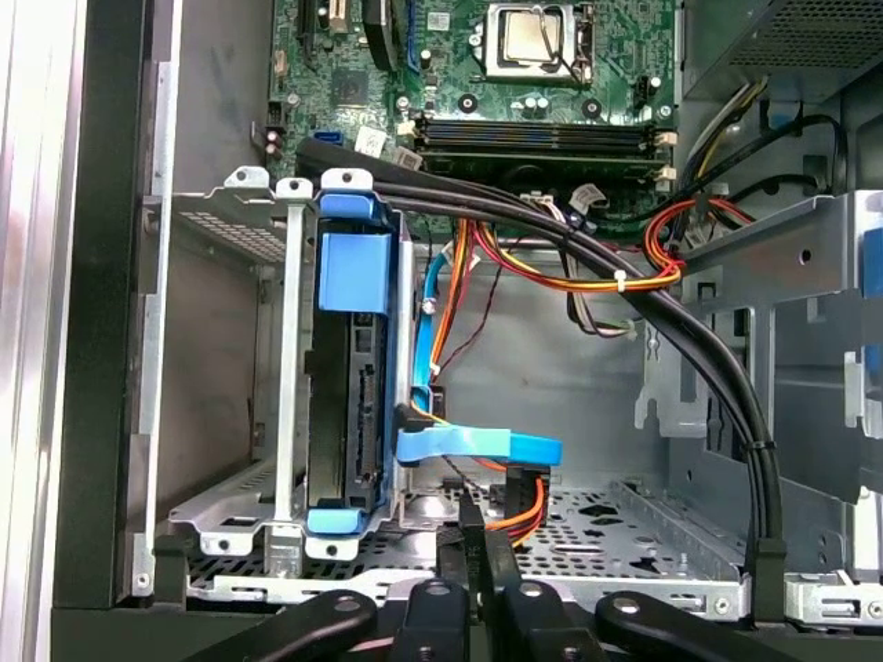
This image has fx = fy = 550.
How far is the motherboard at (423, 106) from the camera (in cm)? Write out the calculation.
Real size: about 24.2 cm
Edge pixels: (269, 106), (675, 106)
Size in pixels = 675 - 269 = 406 px
Depth = focal length * real size / size in pixels = 550 * 24.2 / 406 = 32.8 cm
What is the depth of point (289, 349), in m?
0.185
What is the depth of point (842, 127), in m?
0.327
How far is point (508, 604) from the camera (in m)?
0.105
